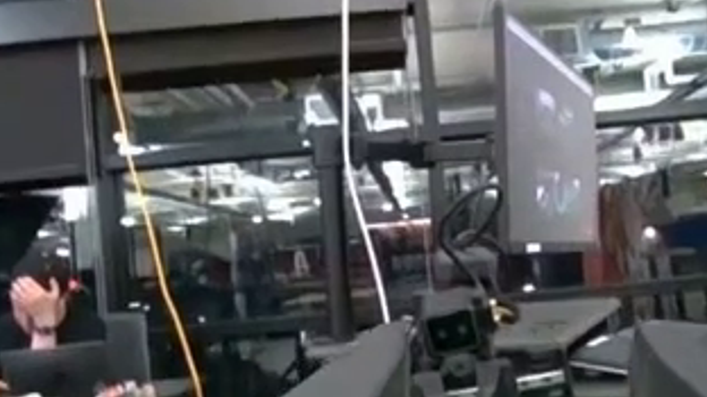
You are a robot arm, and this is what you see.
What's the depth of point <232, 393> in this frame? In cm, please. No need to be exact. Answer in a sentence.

Seen from the camera, point <232, 393> lies at a depth of 356 cm.

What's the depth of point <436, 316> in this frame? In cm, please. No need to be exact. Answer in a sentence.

Seen from the camera, point <436, 316> lies at a depth of 63 cm.

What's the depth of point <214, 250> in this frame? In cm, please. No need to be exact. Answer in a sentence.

Seen from the camera, point <214, 250> lies at a depth of 364 cm.

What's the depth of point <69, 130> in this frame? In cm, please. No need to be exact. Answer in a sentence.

Seen from the camera, point <69, 130> lies at a depth of 353 cm.

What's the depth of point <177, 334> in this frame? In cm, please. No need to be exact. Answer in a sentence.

Seen from the camera, point <177, 334> lies at a depth of 340 cm.

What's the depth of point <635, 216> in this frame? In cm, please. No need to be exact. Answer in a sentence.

Seen from the camera, point <635, 216> lies at a depth of 351 cm.

